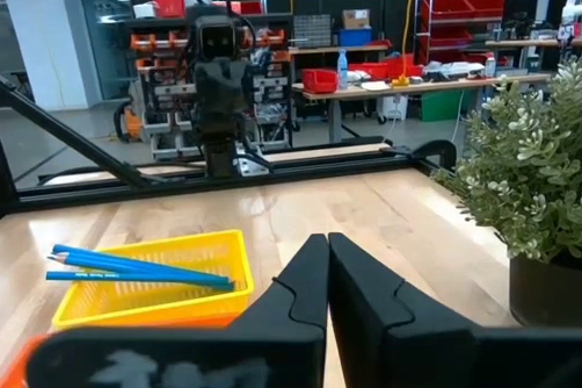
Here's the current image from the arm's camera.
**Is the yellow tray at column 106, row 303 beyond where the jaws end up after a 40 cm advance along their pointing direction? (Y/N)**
N.

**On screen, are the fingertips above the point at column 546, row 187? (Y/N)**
N.

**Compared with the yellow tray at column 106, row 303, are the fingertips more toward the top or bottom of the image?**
Top.

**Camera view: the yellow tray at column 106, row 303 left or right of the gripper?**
Left.

